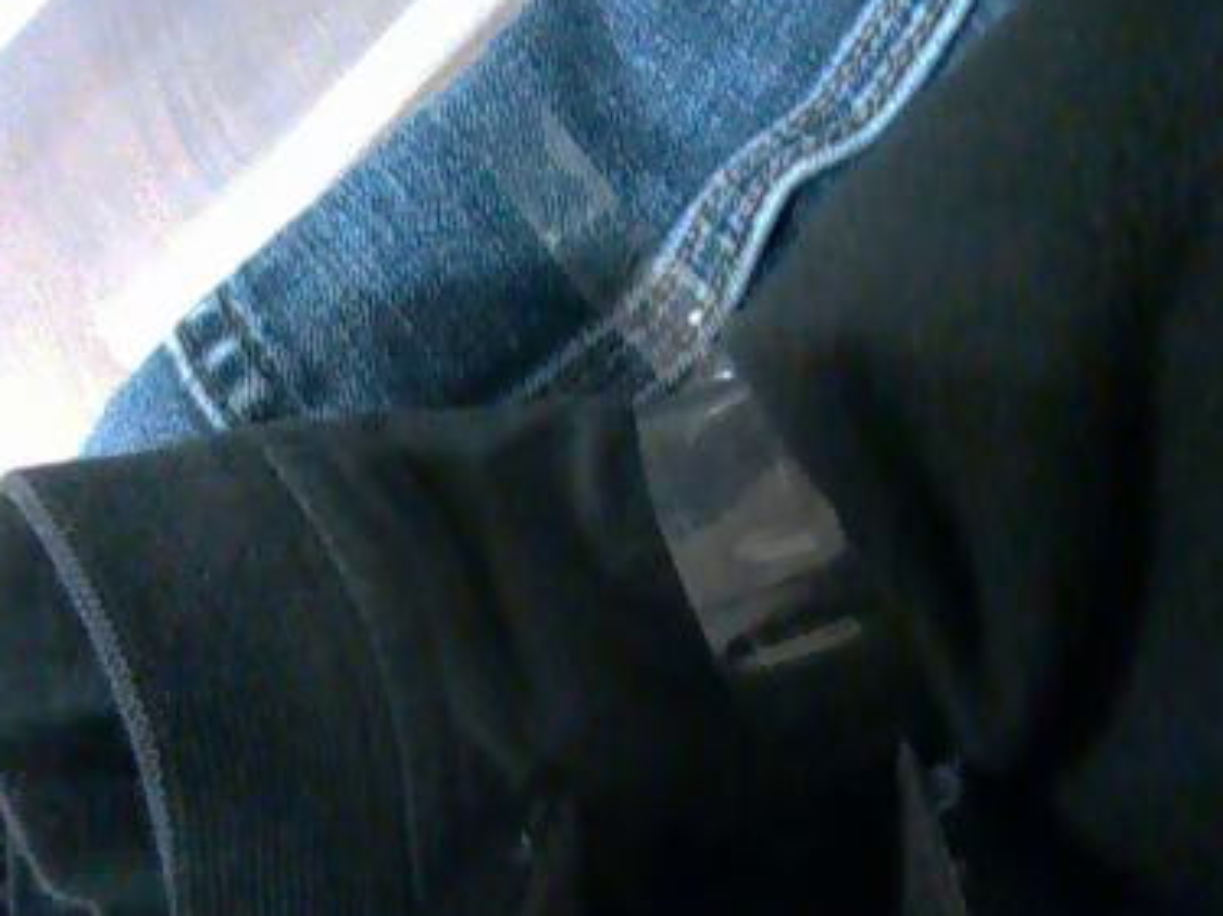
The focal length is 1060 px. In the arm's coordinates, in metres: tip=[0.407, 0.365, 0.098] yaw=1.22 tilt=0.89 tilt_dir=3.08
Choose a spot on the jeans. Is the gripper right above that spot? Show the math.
Jeans: pixel (526, 259)
Going straight down, the gripper lands at: (692, 827)
Gap right in the image ≈ -0.021 m
Gap up in the image ≈ 0.064 m
Image right, in the arm's axes = (cos(yaw), sin(yaw)) = (cos(1.22), sin(1.22)) = (0.344, 0.939)
Image up, in the arm's axes = (-sin(yaw), cos(yaw)) = (-0.939, 0.344)
Move = gap right · image right + gap up · image up = -0.021 · (0.344, 0.939) + 0.064 · (-0.939, 0.344) = (-0.067, 0.002) m
New position = tip + move = (0.407, 0.365) + (-0.067, 0.002) = (0.340, 0.367) m
Length of the move = √((-0.067)² + 0.002²) = 0.067 m
Lined up (within 0.02 m)? 0.067 ≥ 0.02, so no
